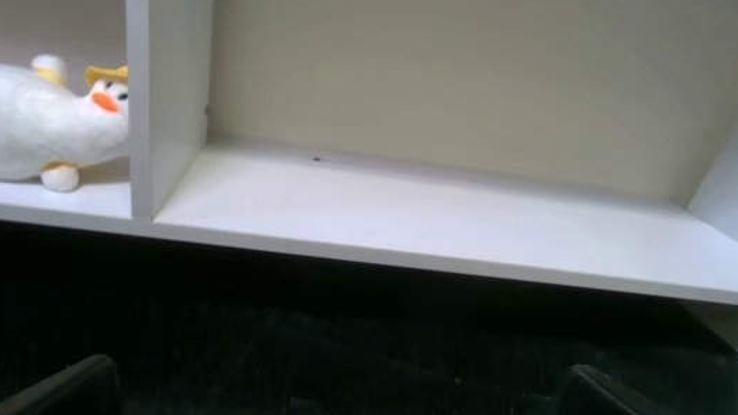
nearer of the point at column 113, row 307 and the point at column 473, row 18 - The point at column 113, row 307.
lens-to-point at column 357, row 352 distance - 359 mm.
measured depth of the point at column 213, row 348 - 334 mm.
the point at column 455, row 45 vs the point at column 438, row 343 farther - The point at column 455, row 45.
the point at column 496, row 151 distance to camera - 519 mm.
distance from the point at column 213, row 348 to the point at column 357, row 352 - 110 mm.
